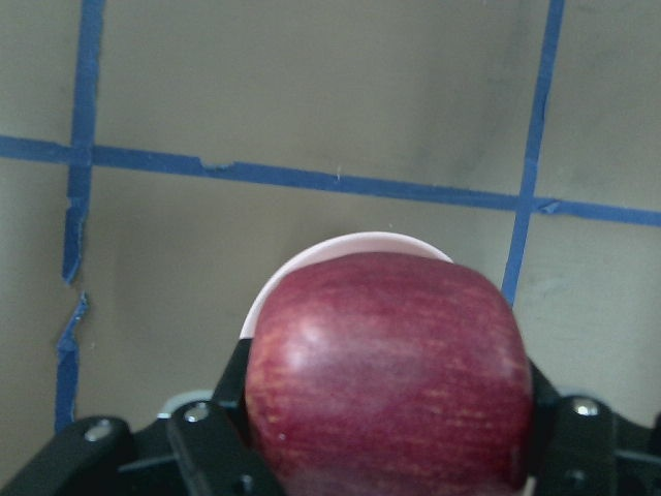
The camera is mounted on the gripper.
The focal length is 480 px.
Camera distance of the spot at pixel (494, 306)? 4.9 inches
Camera distance of the spot at pixel (616, 236)? 11.9 inches
Camera distance of the spot at pixel (510, 233)? 11.3 inches
